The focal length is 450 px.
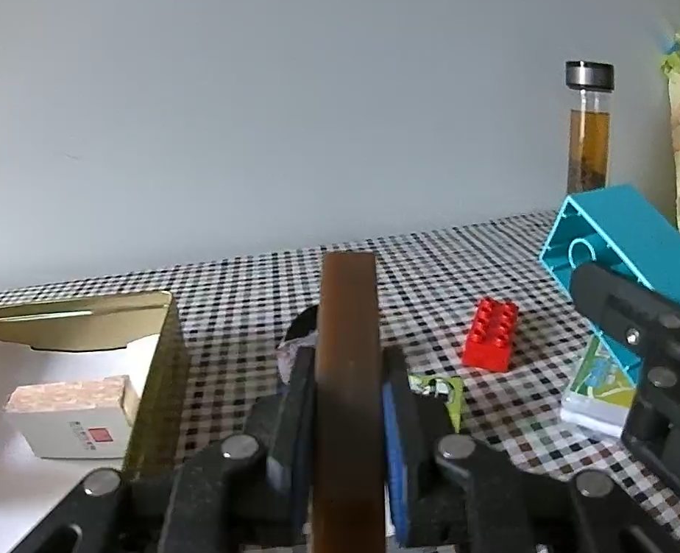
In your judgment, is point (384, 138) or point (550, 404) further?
point (384, 138)

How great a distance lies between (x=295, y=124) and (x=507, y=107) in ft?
0.844

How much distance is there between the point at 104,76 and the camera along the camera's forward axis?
0.387 meters

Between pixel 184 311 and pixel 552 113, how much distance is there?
0.492 m

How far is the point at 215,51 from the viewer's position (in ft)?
1.327

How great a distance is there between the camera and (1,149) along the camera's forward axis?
384mm

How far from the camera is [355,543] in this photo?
9.2 centimetres

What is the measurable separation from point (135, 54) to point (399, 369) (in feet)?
1.416

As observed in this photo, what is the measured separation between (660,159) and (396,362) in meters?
0.712

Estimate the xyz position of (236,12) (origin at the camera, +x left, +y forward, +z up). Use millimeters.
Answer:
(106, 391, 265)

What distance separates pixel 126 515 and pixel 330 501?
0.047 m

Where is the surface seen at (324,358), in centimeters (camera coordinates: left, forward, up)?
(0.4, 11.8, -2.2)

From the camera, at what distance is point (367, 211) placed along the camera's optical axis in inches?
19.81

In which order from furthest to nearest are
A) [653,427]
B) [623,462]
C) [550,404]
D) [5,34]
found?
1. [5,34]
2. [550,404]
3. [623,462]
4. [653,427]

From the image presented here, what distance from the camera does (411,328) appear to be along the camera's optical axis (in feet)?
1.100

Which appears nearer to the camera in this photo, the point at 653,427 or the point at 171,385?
the point at 653,427

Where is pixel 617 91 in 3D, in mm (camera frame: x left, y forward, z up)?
(-399, 517, 258)

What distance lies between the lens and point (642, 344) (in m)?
0.113

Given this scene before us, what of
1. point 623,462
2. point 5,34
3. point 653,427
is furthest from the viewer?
point 5,34

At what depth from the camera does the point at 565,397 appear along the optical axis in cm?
21.6

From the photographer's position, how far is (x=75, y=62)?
372mm

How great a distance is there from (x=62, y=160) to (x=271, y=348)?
1.046ft
